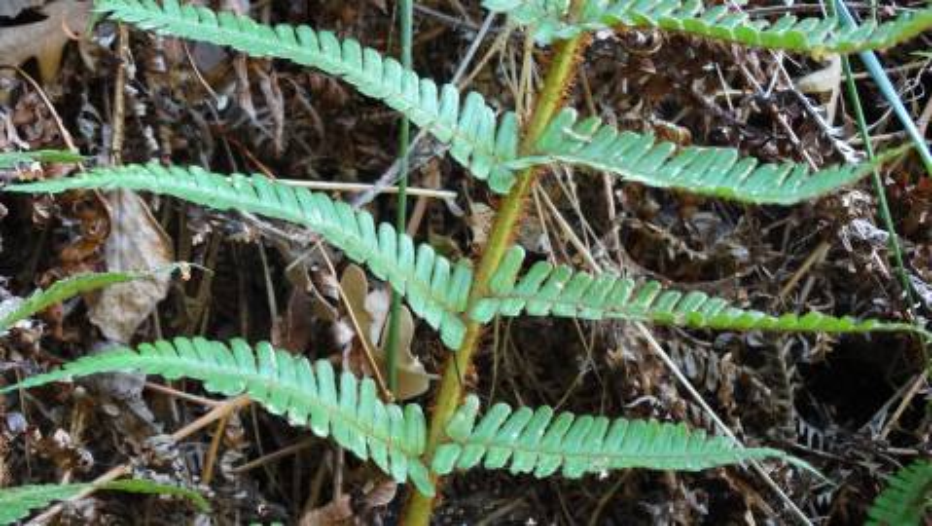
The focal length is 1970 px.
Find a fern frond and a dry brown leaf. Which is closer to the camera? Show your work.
Fern frond: pixel (641, 300), depth ≈ 41.4 cm
Dry brown leaf: pixel (131, 256), depth ≈ 55.6 cm
Depths: 41.4 < 55.6
Closer to the camera: fern frond
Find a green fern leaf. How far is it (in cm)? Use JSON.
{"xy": [580, 443], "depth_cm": 41.2}
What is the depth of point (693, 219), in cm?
60.1
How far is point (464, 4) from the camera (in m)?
0.609
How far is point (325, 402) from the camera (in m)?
0.409
